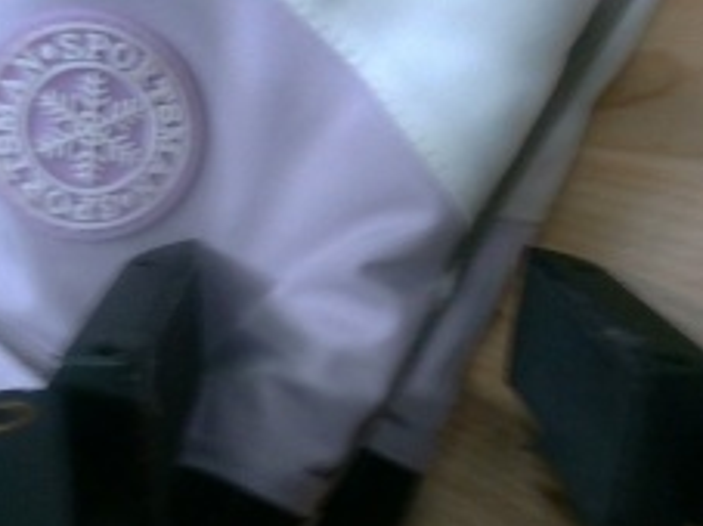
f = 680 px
pixel column 119, row 23 camera range (inches): 3.7
distance camera to pixel column 17, row 97 (inches): 3.8
deeper of pixel column 645, row 478 and pixel column 147, row 150: pixel column 147, row 150
pixel column 205, row 366 depth estimate (inches): 3.9
distance camera to pixel column 565, row 317 (inches): 3.3
pixel column 249, row 444 depth (from camera) (inches): 3.6
